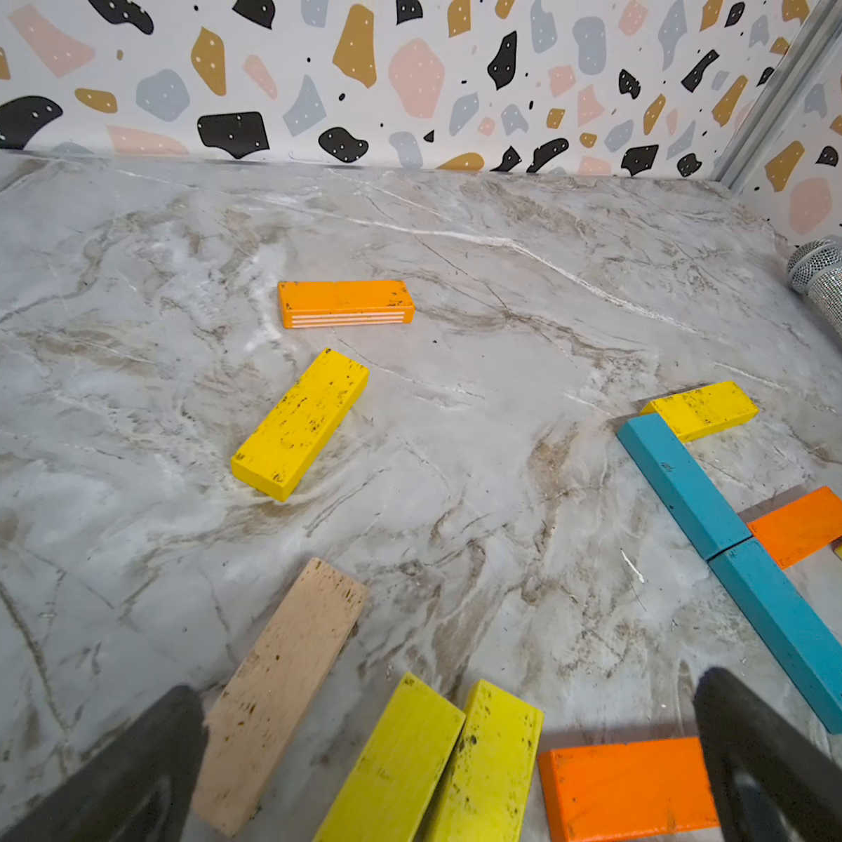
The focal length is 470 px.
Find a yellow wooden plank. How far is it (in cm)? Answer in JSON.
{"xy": [488, 758], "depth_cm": 17.9}
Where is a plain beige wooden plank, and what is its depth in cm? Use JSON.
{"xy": [276, 692], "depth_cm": 17.5}
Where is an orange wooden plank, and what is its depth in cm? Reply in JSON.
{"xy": [619, 786], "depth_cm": 18.5}
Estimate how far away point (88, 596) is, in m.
0.192
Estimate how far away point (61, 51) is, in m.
0.337
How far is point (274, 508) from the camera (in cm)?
23.0
